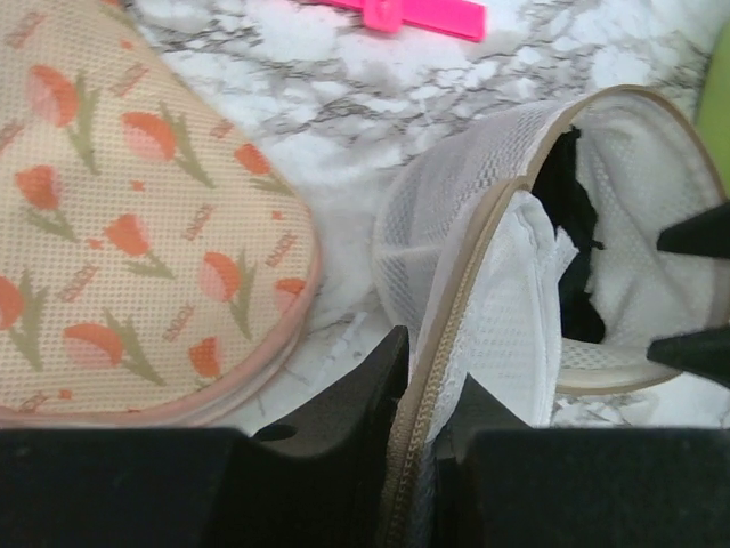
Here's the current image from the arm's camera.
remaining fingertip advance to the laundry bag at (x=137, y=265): 3.7 in
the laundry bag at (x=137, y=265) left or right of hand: left
